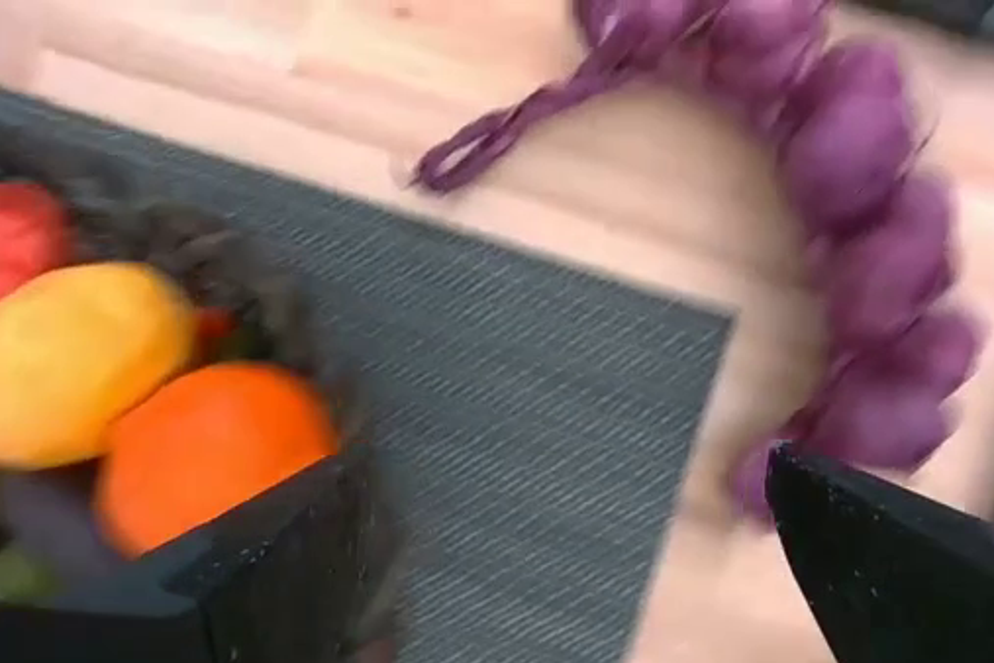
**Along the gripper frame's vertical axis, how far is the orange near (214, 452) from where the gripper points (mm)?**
35 down

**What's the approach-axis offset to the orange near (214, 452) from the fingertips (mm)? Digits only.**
68

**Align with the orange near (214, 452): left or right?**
left

